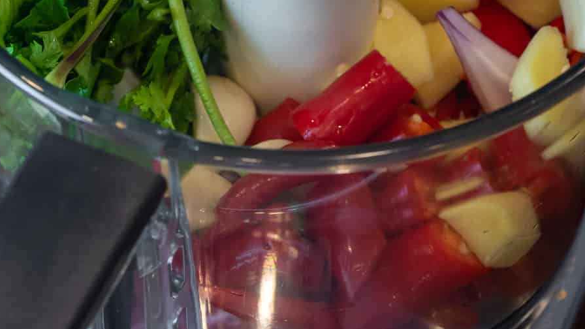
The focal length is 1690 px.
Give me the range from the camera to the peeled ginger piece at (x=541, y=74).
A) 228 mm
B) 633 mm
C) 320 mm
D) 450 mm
D)
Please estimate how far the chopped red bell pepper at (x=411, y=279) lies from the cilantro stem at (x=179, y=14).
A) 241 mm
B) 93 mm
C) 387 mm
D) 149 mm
B)
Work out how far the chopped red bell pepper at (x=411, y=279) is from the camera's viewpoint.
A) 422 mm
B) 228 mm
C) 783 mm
A)
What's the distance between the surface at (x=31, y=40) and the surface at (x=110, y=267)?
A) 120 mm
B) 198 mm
A)
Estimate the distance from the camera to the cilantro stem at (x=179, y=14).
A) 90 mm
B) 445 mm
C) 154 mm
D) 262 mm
B)
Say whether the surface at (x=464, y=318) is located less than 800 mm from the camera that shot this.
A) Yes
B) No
A)
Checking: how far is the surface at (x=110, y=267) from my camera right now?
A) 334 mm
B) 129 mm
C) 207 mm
A)
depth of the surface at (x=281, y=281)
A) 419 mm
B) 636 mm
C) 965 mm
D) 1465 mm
A)
